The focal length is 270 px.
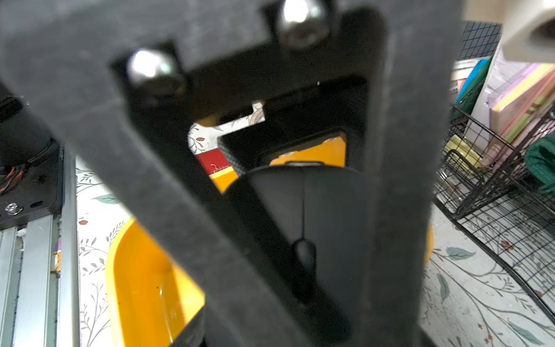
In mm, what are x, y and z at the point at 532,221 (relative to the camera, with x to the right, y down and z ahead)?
(299, 52, 281)

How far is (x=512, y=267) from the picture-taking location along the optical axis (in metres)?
0.251

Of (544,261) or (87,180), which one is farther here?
(87,180)

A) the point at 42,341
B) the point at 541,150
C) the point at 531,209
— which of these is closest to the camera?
the point at 541,150

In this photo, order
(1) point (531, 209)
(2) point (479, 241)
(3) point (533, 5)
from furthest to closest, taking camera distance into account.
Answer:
(1) point (531, 209)
(2) point (479, 241)
(3) point (533, 5)

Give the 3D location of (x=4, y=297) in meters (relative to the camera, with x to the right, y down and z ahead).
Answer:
(-0.238, 0.102, 0.264)

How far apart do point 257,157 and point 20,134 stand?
356 mm

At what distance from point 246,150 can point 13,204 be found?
33.3 centimetres

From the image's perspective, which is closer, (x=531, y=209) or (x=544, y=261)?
(x=544, y=261)

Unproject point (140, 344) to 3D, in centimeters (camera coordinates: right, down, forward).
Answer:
(-8.8, 10.4, 18.7)

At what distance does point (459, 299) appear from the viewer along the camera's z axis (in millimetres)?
237

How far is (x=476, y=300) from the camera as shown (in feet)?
0.771

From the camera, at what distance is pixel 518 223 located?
0.279 m

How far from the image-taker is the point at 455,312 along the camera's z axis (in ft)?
0.755

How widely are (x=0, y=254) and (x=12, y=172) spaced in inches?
3.77

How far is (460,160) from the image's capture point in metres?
0.323

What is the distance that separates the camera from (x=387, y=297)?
0.042 m

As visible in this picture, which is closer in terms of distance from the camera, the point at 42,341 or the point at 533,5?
the point at 533,5

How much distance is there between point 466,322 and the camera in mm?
225

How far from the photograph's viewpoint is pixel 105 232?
300 mm

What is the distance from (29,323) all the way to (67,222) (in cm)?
9.3

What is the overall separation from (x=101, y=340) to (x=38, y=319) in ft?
0.199

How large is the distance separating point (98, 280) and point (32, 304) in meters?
0.051
